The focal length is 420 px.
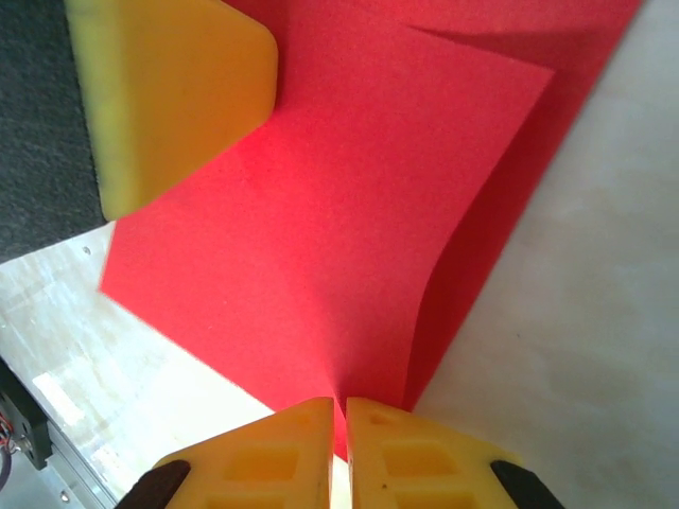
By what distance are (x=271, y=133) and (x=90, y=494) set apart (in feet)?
1.01

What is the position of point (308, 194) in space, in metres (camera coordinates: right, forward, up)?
(-0.006, 0.085, 0.013)

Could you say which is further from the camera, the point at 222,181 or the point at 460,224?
the point at 222,181

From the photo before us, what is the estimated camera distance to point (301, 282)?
0.311ft

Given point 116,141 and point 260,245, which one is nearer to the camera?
point 116,141

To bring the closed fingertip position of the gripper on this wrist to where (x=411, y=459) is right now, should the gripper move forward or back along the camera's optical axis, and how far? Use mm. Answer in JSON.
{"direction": "back", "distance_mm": 22}

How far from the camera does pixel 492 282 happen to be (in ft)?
0.23

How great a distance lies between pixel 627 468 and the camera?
0.219 feet

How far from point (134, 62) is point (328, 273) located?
54 millimetres

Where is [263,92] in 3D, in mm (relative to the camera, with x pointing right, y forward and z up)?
(-14, 75, 30)

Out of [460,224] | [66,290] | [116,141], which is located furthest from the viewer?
[66,290]

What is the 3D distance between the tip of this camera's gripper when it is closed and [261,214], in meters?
0.05

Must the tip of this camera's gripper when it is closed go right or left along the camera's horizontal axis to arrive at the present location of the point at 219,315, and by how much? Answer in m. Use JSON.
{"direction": "left", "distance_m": 0.035}

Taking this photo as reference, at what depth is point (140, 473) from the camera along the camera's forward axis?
20.8 cm

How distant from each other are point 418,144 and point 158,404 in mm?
152

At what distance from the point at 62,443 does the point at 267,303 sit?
0.28 m

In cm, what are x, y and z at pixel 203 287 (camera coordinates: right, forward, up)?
(-3.9, 11.8, -0.8)

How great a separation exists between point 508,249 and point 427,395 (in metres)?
0.04

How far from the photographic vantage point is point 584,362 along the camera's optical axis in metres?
0.07

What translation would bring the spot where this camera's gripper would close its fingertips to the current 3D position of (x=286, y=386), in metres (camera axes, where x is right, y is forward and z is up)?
(-0.015, 0.017, 0.001)

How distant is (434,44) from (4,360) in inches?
14.26

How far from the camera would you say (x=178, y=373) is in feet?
0.48

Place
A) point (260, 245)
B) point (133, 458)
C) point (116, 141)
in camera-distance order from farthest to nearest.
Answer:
point (133, 458)
point (260, 245)
point (116, 141)

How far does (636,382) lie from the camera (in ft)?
0.20

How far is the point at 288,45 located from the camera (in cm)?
7.6

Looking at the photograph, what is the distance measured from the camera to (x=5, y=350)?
28.7 cm

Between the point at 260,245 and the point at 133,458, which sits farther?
the point at 133,458
